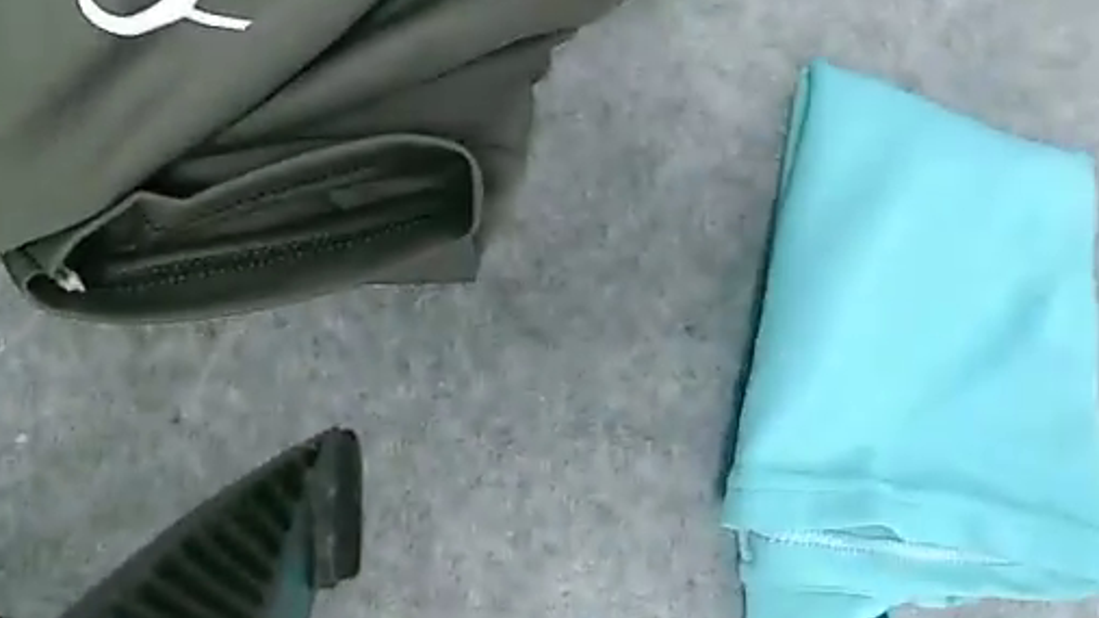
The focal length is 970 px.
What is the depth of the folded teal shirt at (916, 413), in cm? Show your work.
Real span ≈ 16.3 cm
Opposite edges: (916, 96), (916, 606)
Span in the image = 606 - 96 = 510 px
Depth = focal length × real span / span in the image = 970 × 16.3 / 510 = 31.0 cm
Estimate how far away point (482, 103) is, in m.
0.27
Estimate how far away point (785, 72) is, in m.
0.32
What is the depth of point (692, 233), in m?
0.31
